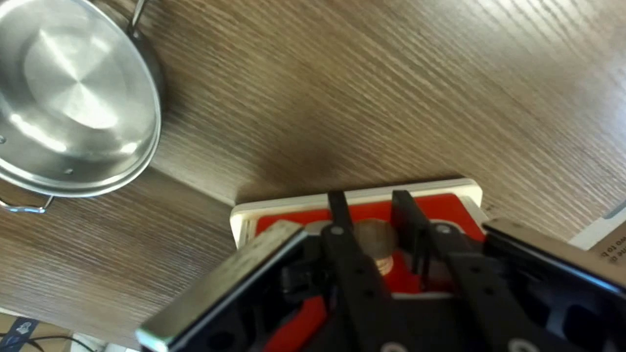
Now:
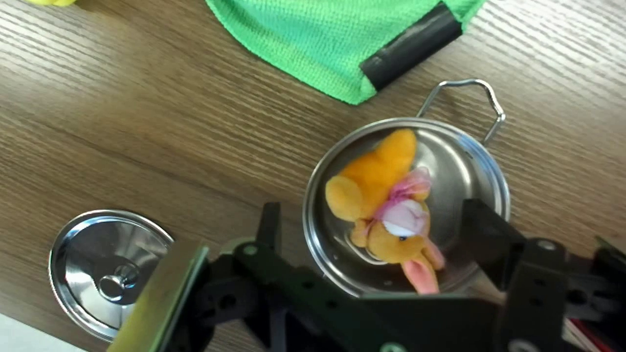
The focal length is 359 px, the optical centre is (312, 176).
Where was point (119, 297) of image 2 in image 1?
out of view
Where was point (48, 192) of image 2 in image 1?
out of view
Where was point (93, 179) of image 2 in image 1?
out of view
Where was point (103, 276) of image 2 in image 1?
out of view
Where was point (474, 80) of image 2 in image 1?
out of view
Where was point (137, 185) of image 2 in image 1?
out of view
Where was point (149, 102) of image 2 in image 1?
out of view
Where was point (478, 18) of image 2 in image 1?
out of view
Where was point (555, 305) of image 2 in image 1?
on the gripper
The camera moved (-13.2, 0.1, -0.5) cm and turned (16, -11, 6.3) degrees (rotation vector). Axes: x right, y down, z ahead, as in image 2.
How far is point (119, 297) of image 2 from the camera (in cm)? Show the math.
Same point in image 1: out of view, so can't triangulate
Depth by eye ≈ 24.3 cm
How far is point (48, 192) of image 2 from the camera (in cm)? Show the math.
Same point in image 1: out of view, so can't triangulate
Depth by eye ≈ 23.3 cm
